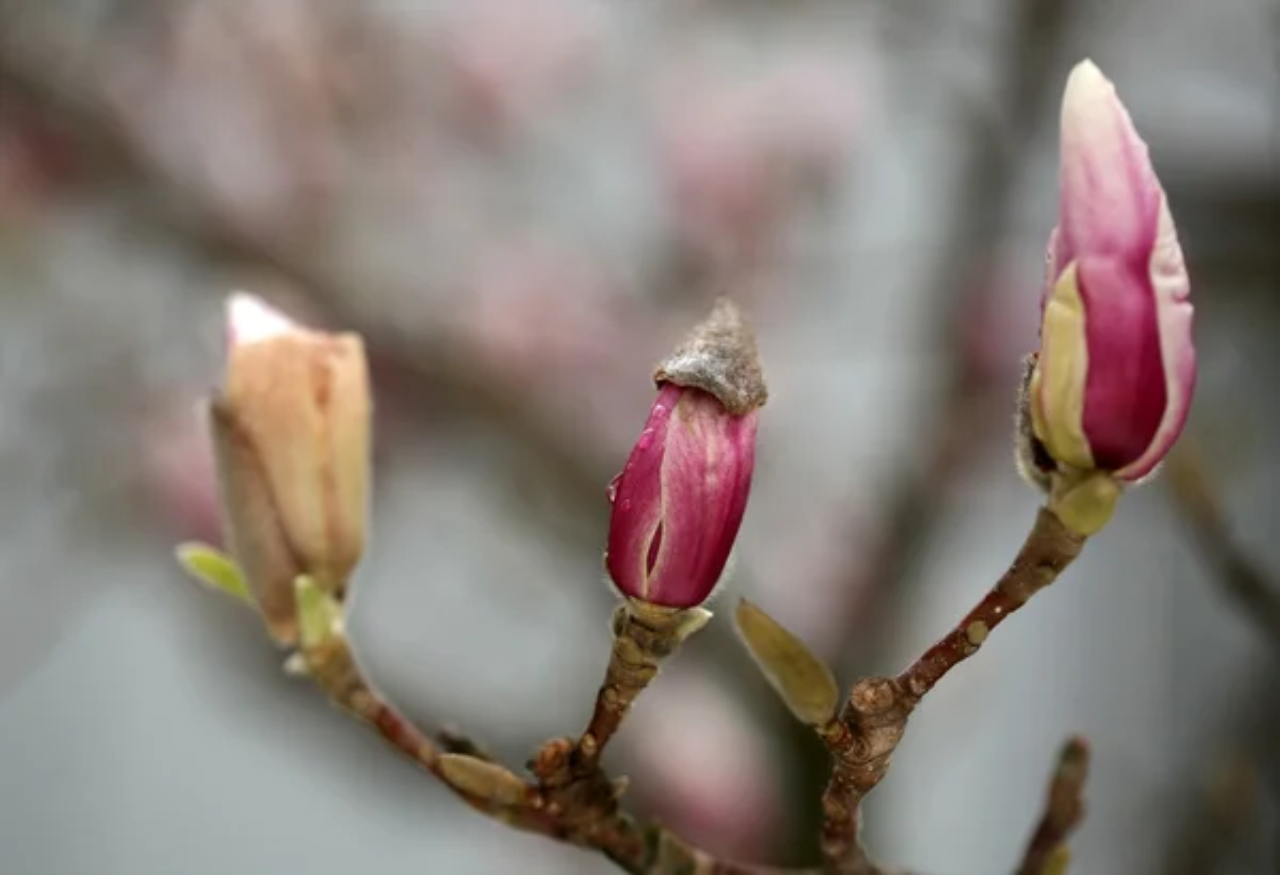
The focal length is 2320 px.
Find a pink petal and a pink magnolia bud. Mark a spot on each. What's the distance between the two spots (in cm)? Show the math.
Pink petal: at (1170, 342), depth ≈ 29.8 cm
Pink magnolia bud: at (1110, 299), depth ≈ 29.7 cm
Difference across the image ≈ 1.0 cm
Depth difference = 29.8 - 29.7 = 0.1 cm
Straight-line distance = sqrt(difference across the image^2 + depth difference^2) = sqrt(1.0^2 + 0.1^2) = 1.0 cm
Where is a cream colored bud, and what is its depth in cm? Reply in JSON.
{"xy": [293, 457], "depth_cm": 37.6}
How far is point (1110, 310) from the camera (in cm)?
29.7
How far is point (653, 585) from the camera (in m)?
0.324
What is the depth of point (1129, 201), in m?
0.296
